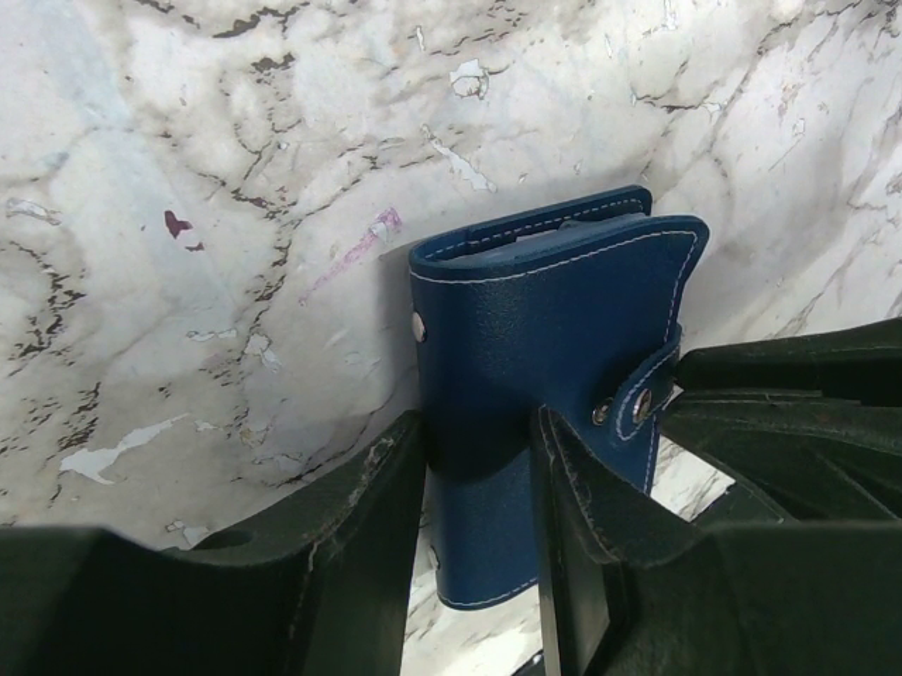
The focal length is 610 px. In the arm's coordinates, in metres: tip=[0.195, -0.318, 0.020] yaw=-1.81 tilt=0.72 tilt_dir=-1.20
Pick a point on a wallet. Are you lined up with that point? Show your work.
Wallet: pixel (548, 285)
Spot straight below the gripper: (478, 422)
Error right in the image ≈ 0.013 m
Error up in the image ≈ 0.036 m
Image right, in the arm's axes = (cos(yaw), sin(yaw)) = (cos(-1.81), sin(-1.81)) = (-0.237, -0.972)
Image up, in the arm's axes = (-sin(yaw), cos(yaw)) = (0.972, -0.237)
Move = error right * image right + error up * image up = 0.013 * (-0.237, -0.972) + 0.036 * (0.972, -0.237) = (0.032, -0.021) m
Goal = tip + move = (0.195, -0.318) + (0.032, -0.021) = (0.227, -0.339) m
Length of the move = sqrt(0.032^2 + (-0.021)^2) = 0.038 m
Lined up (within 0.02 m)? 0.038 >= 0.02, so no
